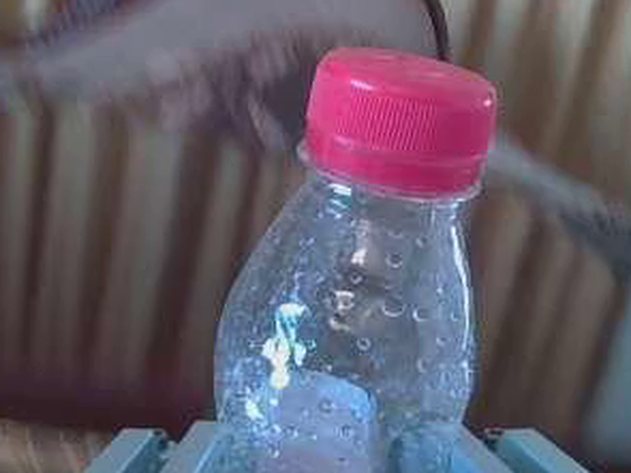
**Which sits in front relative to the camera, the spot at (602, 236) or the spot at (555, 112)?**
the spot at (602, 236)

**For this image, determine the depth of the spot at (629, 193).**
2.62 m

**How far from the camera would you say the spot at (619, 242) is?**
1.12 m

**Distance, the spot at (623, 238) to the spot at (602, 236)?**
0.03 m

